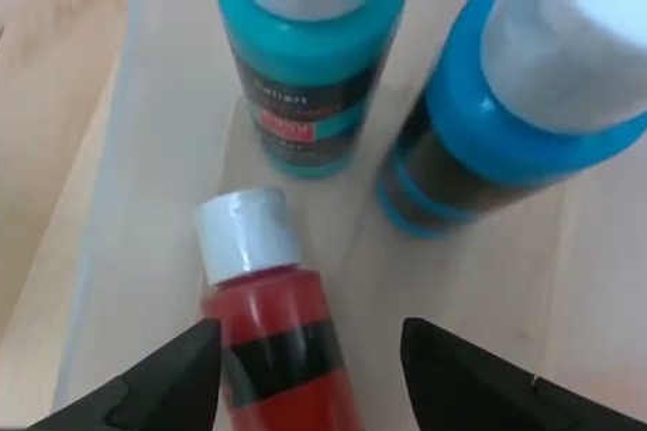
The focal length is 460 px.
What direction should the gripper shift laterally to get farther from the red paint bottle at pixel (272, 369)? right
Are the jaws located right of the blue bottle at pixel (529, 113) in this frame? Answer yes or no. no
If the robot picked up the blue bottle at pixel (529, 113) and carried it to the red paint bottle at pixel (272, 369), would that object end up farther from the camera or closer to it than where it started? farther
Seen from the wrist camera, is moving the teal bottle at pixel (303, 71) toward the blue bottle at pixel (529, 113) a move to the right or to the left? right
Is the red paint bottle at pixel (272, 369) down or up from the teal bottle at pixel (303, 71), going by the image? down
